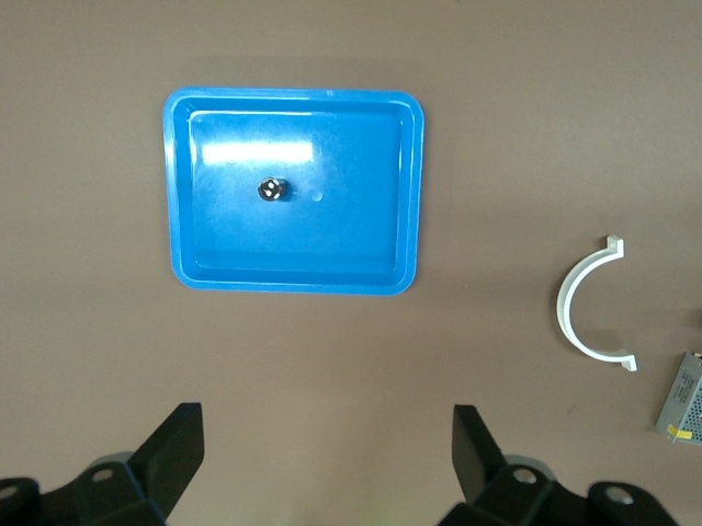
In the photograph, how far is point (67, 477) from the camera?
0.683 m

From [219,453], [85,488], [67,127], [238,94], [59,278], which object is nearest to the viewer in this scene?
[85,488]

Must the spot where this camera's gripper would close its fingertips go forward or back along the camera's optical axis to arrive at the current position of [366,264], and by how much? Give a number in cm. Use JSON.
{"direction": "forward", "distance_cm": 43.6}

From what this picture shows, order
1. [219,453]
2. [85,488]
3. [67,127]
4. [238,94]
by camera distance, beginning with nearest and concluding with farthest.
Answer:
[85,488]
[238,94]
[67,127]
[219,453]

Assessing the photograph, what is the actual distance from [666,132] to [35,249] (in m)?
0.883

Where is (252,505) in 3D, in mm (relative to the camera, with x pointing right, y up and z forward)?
(-166, -389, 690)

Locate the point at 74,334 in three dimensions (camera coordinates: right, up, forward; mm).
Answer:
(-419, -100, 630)

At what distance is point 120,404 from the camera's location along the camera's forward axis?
654mm

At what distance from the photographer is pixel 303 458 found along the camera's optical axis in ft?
2.195

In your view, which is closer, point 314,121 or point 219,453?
point 314,121

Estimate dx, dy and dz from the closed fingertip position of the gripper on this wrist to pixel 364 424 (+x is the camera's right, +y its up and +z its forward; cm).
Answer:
(2.6, -18.0, 49.0)

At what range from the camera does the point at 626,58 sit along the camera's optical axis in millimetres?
538

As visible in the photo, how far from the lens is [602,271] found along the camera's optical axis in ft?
1.962

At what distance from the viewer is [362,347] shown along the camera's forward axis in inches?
24.70

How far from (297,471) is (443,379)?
0.276 meters

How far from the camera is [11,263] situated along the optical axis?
0.608 m

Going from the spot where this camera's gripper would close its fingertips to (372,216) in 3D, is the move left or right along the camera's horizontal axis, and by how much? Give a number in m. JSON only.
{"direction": "right", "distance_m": 0.035}

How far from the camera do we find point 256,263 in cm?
60.3

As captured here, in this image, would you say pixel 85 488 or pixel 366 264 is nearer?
pixel 85 488

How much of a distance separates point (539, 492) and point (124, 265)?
0.633 metres

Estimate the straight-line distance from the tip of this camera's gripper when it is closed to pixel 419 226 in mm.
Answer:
452

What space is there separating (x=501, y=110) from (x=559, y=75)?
8.4 cm

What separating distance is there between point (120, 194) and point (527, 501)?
629mm

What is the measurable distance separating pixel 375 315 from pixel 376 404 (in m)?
0.144

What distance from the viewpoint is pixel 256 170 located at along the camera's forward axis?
57.5cm

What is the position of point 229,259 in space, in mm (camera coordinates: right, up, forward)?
(-177, 12, 602)

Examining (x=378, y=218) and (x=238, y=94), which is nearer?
(x=238, y=94)
